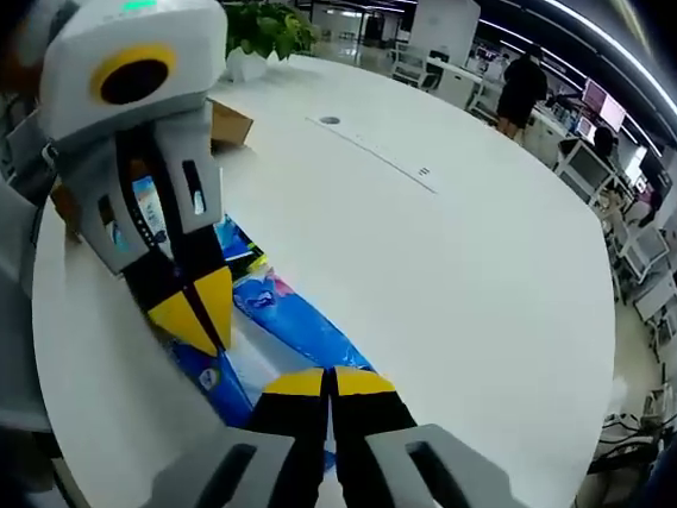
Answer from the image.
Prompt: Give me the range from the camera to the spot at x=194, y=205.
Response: around 10.2 centimetres

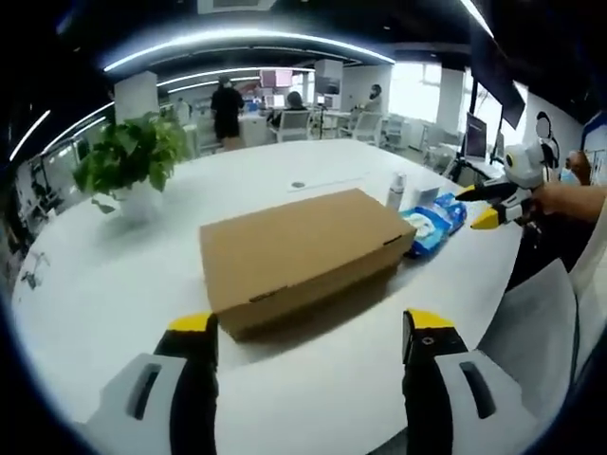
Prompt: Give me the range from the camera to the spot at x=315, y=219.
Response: around 29.6 centimetres

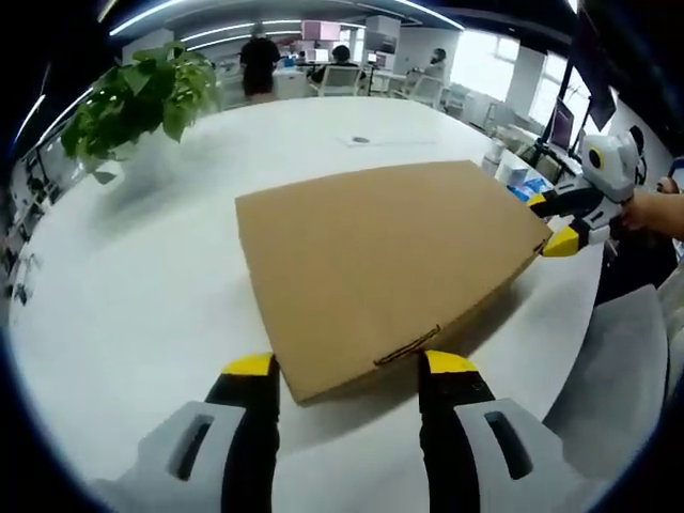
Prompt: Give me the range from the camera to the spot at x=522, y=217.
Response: around 19.1 centimetres

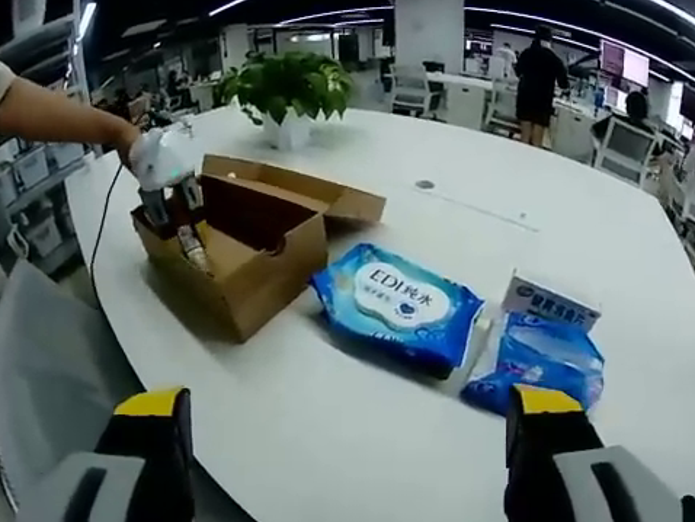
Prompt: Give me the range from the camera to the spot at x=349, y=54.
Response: around 508.6 centimetres

